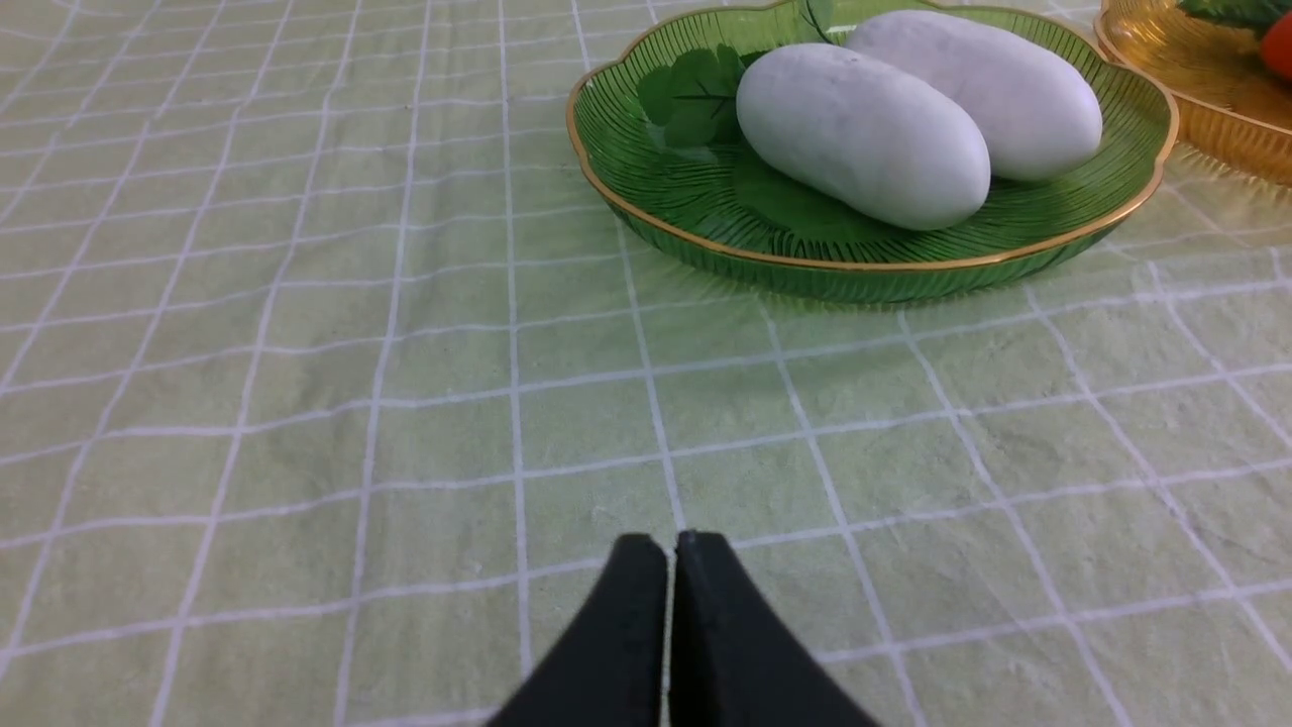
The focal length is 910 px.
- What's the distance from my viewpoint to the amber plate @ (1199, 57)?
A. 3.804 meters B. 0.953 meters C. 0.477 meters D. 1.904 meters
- C
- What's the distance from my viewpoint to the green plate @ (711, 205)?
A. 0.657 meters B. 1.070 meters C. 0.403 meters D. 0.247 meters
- C
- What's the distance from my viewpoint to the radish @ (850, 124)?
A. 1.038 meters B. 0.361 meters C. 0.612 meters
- B
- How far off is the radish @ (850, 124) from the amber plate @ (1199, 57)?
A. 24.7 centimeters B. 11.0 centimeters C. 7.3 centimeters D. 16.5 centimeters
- A
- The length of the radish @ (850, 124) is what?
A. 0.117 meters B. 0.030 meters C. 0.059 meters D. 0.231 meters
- A
